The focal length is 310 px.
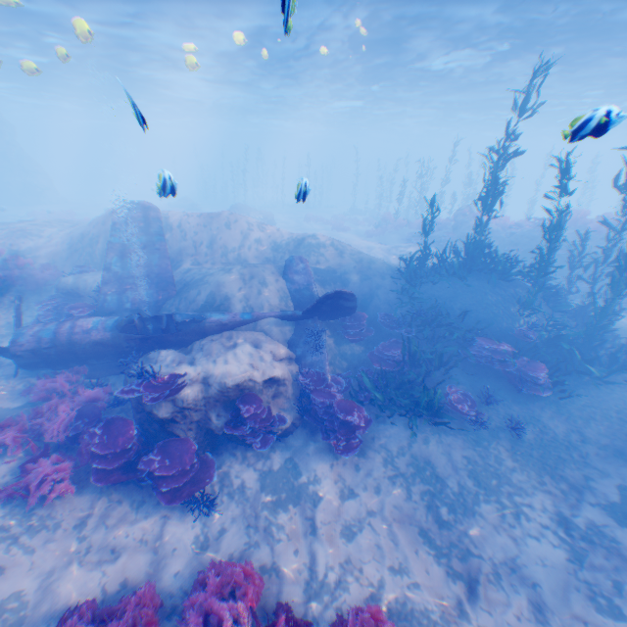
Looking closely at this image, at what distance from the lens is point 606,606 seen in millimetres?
5414

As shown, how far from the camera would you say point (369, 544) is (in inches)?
266

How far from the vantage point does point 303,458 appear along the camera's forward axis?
27.5 feet

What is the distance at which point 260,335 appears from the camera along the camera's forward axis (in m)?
10.1

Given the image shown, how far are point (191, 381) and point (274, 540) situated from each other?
4.03 metres

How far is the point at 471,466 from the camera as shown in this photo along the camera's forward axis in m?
7.91

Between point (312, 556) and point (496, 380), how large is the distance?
24.4ft

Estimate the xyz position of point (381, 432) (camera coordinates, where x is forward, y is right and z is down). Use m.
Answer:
(8.85, 1.92, 3.36)

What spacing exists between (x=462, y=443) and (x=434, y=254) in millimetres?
7479

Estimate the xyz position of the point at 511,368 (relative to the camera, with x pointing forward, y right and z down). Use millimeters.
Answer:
(9711, 6145, 1715)

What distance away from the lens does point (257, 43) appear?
2008 centimetres

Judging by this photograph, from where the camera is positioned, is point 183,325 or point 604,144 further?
point 604,144

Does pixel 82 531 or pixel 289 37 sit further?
pixel 289 37

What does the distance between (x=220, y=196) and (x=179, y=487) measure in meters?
63.6

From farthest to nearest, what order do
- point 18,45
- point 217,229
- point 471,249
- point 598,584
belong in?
1. point 18,45
2. point 217,229
3. point 471,249
4. point 598,584

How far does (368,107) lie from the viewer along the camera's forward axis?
37.7 metres

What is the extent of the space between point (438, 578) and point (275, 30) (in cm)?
2503

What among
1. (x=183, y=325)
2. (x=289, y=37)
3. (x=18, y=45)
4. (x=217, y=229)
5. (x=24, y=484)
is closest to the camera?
(x=24, y=484)

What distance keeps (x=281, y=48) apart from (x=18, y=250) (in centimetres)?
1973

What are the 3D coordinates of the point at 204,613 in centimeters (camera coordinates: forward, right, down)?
(504, -175, 482)

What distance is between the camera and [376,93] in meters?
31.1

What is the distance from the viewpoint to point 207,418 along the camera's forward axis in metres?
7.95

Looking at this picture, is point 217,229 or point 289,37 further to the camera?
point 289,37
